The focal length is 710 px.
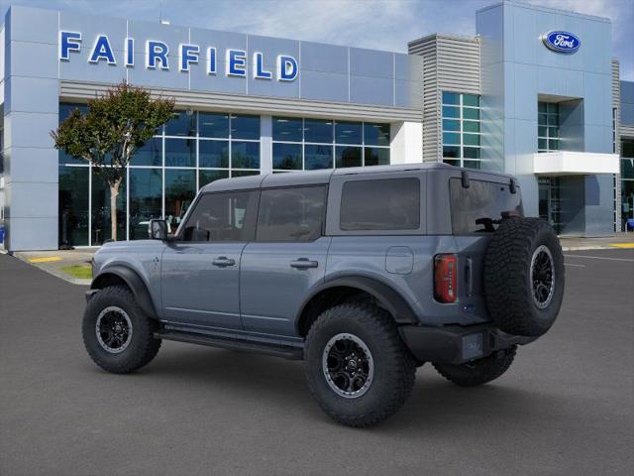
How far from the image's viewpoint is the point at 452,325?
498 centimetres

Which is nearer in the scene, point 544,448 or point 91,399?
point 544,448

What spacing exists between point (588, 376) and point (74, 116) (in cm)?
1658

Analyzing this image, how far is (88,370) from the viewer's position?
23.2 ft

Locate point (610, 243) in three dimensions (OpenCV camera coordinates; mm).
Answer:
(12622, 234, 30469)

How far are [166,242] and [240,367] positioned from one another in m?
1.54

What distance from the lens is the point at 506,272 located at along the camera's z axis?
4969 millimetres

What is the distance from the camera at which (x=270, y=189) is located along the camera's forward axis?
241 inches

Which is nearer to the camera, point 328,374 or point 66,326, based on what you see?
point 328,374

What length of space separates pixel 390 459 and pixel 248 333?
196 cm

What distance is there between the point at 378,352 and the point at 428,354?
0.34 m

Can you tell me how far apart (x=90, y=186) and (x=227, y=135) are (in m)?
5.90

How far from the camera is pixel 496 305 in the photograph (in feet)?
16.5

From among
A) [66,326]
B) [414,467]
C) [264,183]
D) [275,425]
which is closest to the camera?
[414,467]

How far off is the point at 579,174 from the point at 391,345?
32.1 m

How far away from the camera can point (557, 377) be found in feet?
22.0

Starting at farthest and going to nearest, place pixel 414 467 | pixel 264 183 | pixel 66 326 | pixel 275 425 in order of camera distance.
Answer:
pixel 66 326 > pixel 264 183 > pixel 275 425 > pixel 414 467

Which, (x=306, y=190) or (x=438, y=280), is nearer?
(x=438, y=280)

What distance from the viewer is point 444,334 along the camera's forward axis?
482 centimetres

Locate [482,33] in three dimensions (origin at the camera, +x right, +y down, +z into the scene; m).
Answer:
(7.88, -9.71, 33.66)

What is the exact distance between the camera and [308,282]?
18.0ft

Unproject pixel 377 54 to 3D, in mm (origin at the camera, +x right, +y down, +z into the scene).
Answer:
(2680, -8083, 31188)

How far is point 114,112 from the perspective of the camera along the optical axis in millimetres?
18984
